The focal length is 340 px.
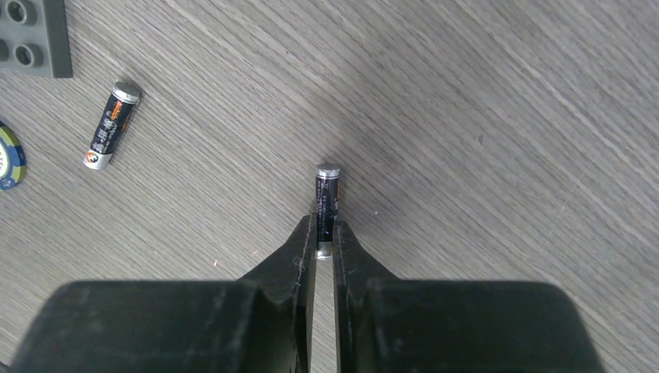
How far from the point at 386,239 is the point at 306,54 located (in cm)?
8.6

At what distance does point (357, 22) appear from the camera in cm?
12.5

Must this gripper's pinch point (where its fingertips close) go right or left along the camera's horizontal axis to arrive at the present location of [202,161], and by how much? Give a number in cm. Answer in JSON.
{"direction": "left", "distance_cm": 5.6}

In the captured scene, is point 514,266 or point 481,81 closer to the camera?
point 481,81

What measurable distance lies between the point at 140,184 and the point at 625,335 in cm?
23.5

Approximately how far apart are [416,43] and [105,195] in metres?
0.161

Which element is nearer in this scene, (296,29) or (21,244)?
(296,29)

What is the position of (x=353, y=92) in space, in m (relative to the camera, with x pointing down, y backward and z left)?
(-0.038, -0.133, -0.009)

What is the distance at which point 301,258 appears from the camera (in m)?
0.095

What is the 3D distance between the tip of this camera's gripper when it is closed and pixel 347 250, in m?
0.048

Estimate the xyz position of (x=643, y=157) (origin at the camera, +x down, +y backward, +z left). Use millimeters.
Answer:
(-11, -126, -118)

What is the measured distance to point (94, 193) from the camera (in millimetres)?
167

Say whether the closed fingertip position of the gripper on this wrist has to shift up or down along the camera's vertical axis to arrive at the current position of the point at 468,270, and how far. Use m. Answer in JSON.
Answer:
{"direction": "down", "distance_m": 0.020}

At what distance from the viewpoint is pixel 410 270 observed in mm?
155

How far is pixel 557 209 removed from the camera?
137 mm

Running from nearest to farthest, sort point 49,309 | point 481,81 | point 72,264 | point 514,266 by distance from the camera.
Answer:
point 49,309 → point 481,81 → point 514,266 → point 72,264

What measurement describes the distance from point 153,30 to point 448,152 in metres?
0.130

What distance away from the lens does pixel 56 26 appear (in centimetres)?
13.7

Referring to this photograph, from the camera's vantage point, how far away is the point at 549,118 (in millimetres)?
126

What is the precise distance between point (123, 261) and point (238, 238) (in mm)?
69

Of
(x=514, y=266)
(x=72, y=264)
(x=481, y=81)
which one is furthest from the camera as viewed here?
(x=72, y=264)

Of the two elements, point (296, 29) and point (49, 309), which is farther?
point (296, 29)

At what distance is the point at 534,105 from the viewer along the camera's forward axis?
0.125m

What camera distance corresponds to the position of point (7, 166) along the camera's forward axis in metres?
0.165

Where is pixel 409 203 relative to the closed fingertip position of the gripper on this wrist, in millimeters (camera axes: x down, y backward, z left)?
(-10, 5, -37)

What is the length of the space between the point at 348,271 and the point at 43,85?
6.53 inches

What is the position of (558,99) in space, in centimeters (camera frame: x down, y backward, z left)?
(-3.3, -12.3, -8.4)
